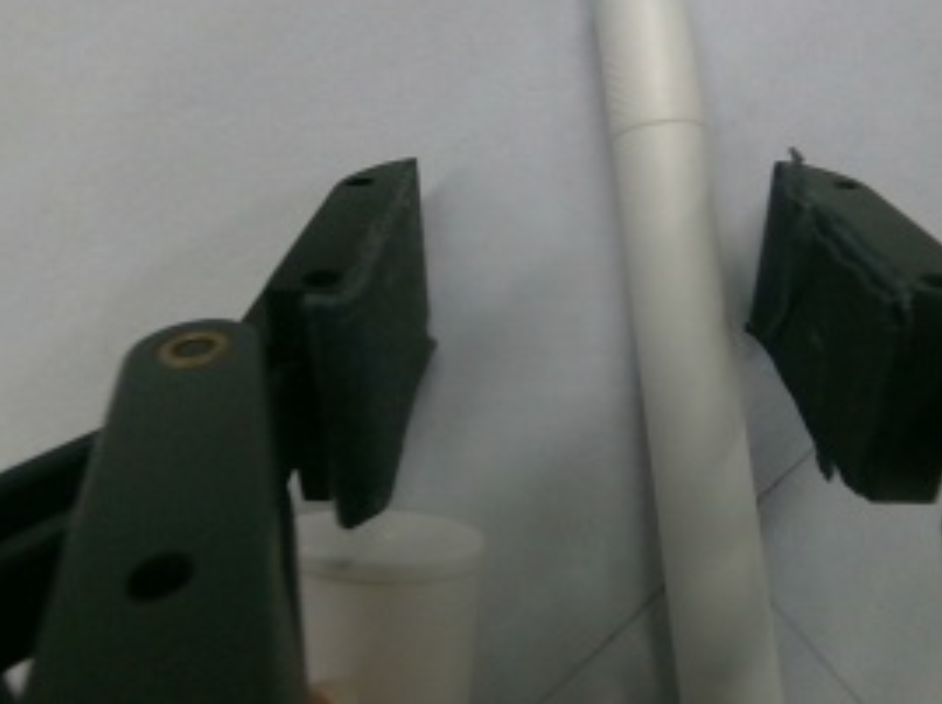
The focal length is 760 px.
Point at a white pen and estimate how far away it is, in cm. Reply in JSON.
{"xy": [667, 348], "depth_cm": 10.0}
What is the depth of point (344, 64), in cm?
10.9
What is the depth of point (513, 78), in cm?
10.9
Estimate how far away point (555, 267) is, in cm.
10.7
